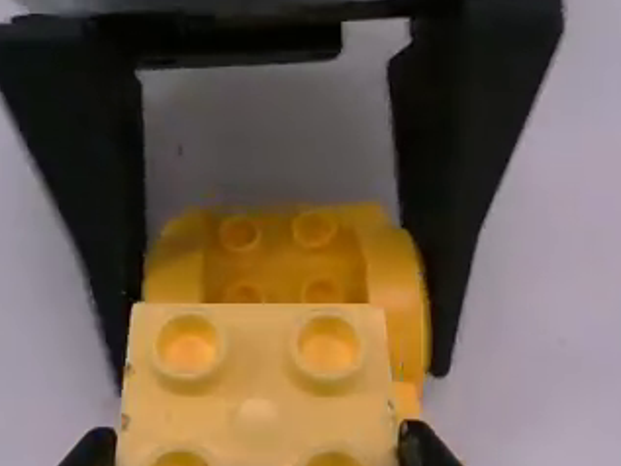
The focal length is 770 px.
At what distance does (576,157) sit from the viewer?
22.2 cm

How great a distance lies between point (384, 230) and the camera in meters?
0.151

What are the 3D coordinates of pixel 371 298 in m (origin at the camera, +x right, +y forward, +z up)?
(0.011, 0.139, -0.011)

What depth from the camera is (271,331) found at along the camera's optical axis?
3.74 inches

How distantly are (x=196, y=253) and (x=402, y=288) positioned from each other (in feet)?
0.126

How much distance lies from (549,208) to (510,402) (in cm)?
5.7

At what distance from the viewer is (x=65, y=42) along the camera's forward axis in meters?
0.126

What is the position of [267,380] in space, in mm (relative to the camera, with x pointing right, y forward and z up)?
(-5, 91, -17)

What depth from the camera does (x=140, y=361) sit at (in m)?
0.093

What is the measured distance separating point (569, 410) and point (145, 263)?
105mm

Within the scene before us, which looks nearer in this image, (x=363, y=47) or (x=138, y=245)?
(x=138, y=245)

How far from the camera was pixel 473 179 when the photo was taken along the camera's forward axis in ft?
0.482

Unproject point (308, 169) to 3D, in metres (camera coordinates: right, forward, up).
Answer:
(-0.001, 0.207, 0.017)

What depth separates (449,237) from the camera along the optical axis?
0.152 meters

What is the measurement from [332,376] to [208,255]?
60mm

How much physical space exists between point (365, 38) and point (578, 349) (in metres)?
0.107

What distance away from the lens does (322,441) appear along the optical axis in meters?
0.088

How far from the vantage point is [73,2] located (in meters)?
0.077

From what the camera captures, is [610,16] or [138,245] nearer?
[138,245]

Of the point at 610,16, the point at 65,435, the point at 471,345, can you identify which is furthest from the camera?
the point at 610,16

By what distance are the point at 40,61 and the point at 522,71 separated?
0.084 metres

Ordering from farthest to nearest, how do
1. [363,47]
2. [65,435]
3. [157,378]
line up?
[363,47] > [65,435] > [157,378]

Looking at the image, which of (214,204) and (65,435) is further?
(214,204)
